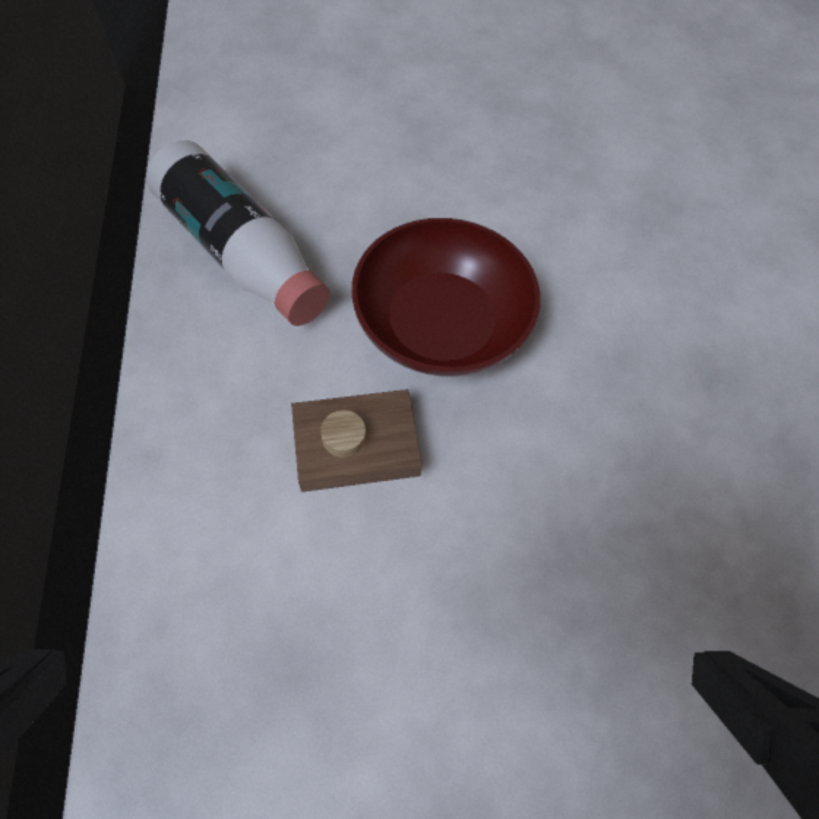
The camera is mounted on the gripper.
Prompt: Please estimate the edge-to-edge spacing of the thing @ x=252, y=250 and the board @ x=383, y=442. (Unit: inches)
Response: 2.0 inches

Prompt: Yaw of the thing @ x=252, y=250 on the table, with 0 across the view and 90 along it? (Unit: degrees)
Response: 48 degrees

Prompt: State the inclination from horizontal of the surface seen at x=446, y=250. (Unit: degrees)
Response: 44 degrees

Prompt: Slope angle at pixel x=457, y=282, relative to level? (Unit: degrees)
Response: 1 degree

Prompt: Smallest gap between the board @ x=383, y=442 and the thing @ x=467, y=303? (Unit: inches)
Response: 0.4 inches

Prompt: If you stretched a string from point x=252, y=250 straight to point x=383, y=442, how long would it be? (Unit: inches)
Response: 5.2 inches

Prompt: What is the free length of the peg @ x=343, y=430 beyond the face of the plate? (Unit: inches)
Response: 0.4 inches

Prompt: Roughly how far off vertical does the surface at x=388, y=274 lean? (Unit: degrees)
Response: 49 degrees

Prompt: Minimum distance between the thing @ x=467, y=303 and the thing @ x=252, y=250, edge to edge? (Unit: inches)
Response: 0.5 inches

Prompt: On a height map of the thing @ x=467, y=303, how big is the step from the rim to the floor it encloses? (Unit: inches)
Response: 1.0 inches

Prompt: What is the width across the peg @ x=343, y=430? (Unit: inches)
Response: 0.9 inches

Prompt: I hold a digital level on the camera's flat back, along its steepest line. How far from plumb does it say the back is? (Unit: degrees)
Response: 63 degrees

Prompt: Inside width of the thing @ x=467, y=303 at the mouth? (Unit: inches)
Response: 4.0 inches

